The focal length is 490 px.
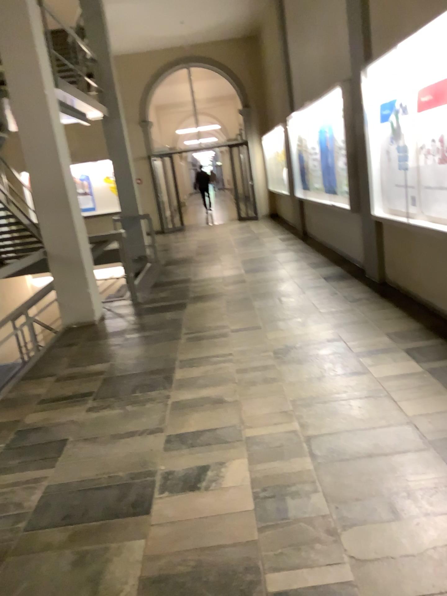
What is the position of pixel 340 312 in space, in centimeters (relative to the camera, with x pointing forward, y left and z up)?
(461, -108, -15)

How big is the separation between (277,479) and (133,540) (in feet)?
2.25

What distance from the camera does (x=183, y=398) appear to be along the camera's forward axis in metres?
3.29

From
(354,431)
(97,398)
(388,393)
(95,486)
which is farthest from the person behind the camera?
(97,398)

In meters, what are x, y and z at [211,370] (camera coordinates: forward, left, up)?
(3.69, 0.09, -0.55)

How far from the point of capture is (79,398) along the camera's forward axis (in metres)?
3.52

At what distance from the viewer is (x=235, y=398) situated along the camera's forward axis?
3.18m

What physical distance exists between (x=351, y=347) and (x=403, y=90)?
215cm

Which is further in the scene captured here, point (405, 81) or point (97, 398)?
point (405, 81)

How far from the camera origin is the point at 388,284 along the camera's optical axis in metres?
4.95

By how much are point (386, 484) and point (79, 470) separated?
1540 millimetres

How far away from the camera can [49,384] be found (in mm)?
3850

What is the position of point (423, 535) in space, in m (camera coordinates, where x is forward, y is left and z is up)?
(1.83, -0.74, -0.88)

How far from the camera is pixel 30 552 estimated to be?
2.04 metres

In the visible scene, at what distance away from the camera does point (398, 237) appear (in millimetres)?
4652

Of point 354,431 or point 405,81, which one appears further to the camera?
point 405,81

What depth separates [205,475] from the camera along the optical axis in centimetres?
239

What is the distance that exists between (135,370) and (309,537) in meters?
2.27

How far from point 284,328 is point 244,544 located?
102 inches

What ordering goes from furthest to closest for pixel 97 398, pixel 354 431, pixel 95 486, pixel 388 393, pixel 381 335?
pixel 381 335, pixel 97 398, pixel 388 393, pixel 354 431, pixel 95 486

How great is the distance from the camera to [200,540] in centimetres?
197

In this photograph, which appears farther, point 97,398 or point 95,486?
point 97,398

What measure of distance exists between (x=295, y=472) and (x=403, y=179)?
2959 millimetres
